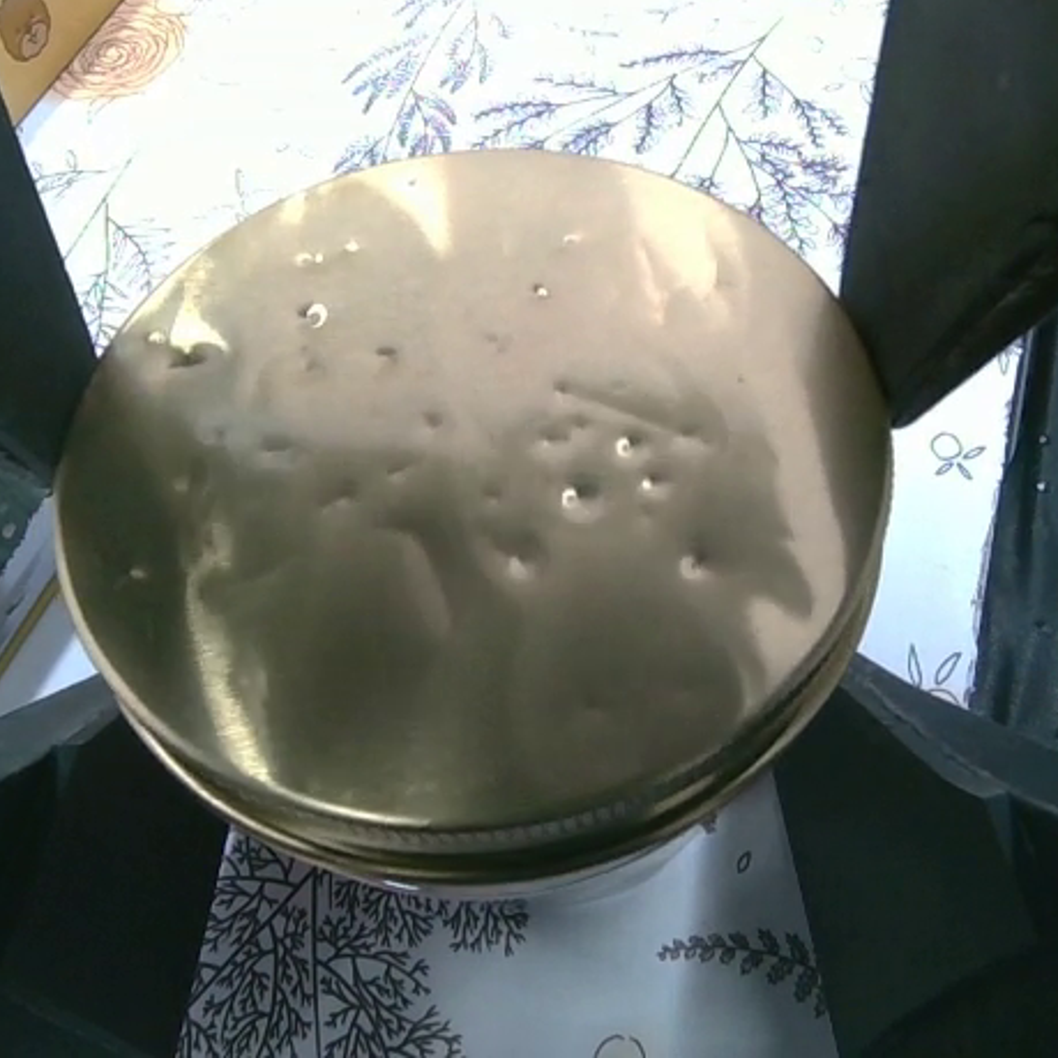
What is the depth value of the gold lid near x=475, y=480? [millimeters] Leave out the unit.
85
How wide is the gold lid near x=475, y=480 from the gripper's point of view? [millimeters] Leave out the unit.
78
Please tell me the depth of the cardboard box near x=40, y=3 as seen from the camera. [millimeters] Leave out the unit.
225
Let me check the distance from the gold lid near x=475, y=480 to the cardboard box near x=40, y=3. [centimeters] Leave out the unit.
22.1
